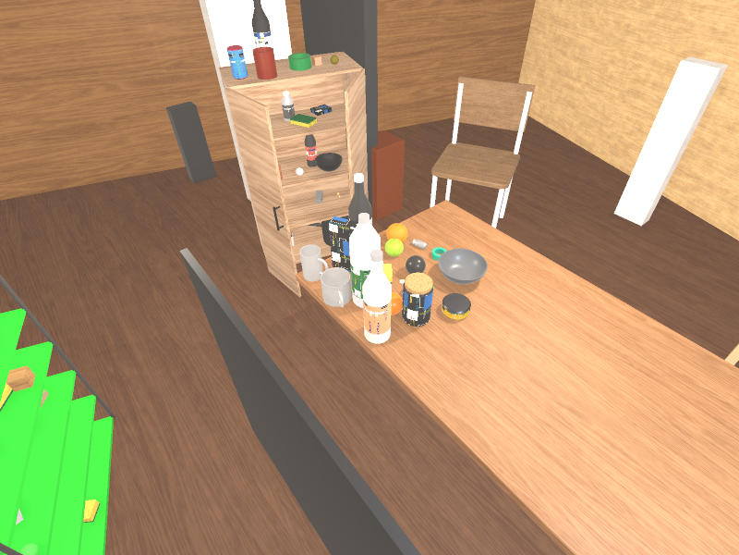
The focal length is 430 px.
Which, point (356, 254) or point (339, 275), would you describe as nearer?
point (356, 254)

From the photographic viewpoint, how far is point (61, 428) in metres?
1.428

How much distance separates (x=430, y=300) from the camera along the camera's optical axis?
3.953 ft

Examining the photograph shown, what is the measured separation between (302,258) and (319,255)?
5.3cm

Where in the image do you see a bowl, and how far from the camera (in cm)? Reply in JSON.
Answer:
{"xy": [462, 265], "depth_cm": 144.7}

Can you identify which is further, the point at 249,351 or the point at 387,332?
the point at 387,332

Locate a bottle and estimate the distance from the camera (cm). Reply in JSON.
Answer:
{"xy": [361, 254], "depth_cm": 117.7}

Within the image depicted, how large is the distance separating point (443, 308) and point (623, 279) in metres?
1.656

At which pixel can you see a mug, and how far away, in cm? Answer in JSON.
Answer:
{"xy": [313, 263], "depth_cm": 136.2}

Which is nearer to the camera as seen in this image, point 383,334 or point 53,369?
point 383,334

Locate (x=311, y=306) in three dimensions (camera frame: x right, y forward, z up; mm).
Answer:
(-310, 2302, -156)

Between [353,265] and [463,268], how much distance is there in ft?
1.380

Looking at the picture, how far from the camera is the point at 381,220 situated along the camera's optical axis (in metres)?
2.878

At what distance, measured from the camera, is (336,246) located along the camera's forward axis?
1.392 meters

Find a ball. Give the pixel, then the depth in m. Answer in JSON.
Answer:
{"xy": [415, 265], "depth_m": 1.379}

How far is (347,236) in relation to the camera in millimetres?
1342

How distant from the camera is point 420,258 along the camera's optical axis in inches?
54.78

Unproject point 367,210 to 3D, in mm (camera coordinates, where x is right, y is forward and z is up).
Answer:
(-7, 1374, 215)

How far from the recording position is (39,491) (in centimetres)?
127.9

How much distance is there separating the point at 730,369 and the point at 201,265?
2454mm

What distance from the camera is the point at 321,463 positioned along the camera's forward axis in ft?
2.697
